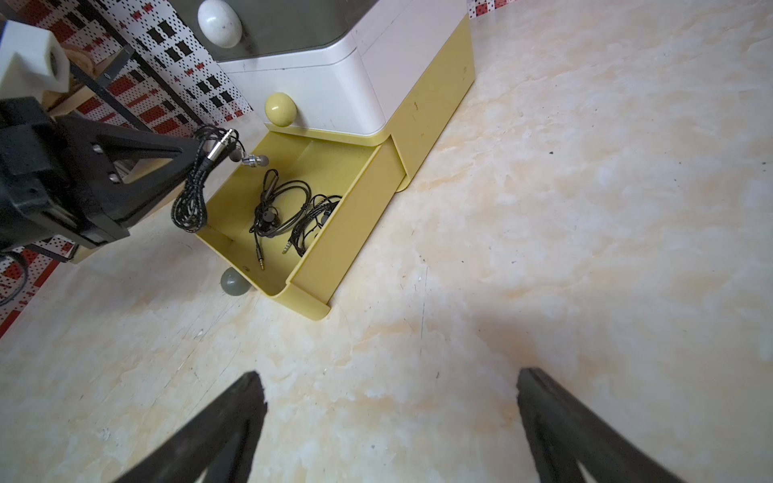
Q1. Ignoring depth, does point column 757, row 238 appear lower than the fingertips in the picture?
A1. no

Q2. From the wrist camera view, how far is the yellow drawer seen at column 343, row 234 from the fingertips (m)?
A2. ~0.165 metres

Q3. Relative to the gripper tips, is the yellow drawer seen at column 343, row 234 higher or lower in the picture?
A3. higher

